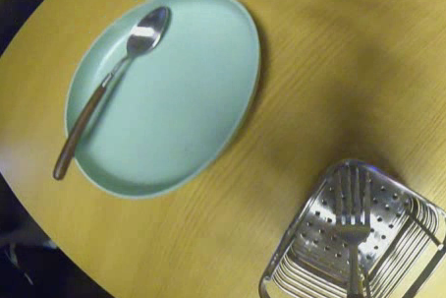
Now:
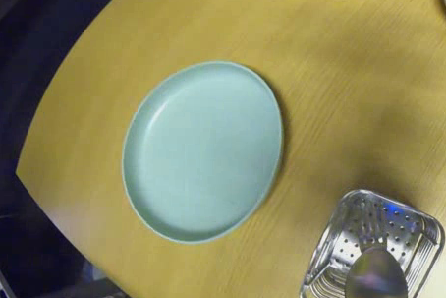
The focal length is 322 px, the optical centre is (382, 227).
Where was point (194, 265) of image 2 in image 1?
[135, 225]
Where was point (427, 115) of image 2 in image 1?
[437, 80]
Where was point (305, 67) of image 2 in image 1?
[304, 4]
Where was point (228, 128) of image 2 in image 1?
[197, 64]
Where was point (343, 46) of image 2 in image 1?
out of view
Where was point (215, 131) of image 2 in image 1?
[181, 67]
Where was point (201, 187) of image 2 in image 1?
[153, 133]
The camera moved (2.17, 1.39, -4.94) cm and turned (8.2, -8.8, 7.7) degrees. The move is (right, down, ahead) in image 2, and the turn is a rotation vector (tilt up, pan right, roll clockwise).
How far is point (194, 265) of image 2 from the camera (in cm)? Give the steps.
Match in image 1: (135, 225)
Lens distortion: too large to triangulate
Depth by eye ≈ 31.5 cm
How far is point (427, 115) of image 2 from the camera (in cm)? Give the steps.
Match in image 1: (437, 80)
Lens distortion: too large to triangulate
Depth by eye ≈ 30.0 cm
